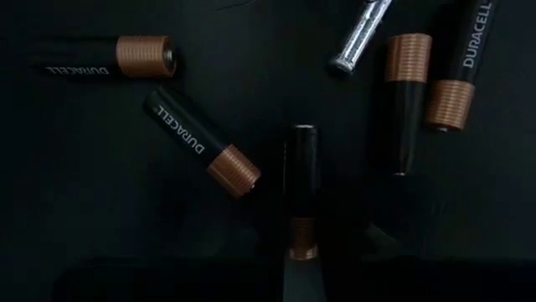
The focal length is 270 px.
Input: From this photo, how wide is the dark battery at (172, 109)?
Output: ~1.3cm
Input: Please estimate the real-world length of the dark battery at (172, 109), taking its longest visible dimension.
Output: ~4.8cm
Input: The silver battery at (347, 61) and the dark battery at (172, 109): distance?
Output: ~6.4cm
